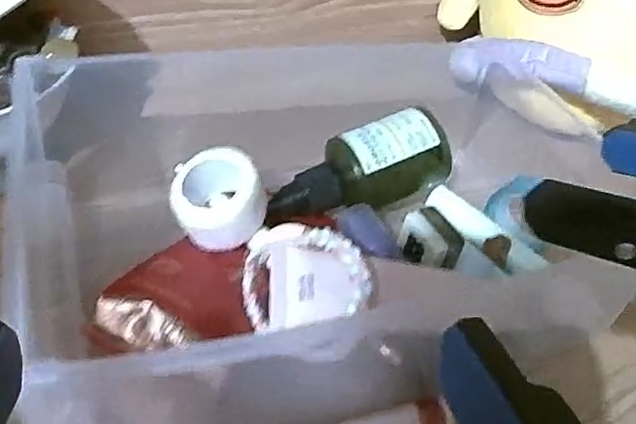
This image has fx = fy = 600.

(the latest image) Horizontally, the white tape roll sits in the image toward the left.
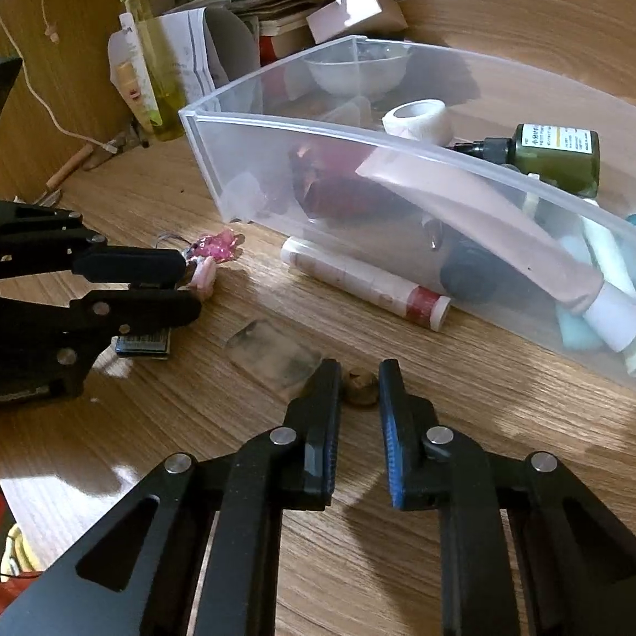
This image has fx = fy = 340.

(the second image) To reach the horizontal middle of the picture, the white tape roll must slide left.
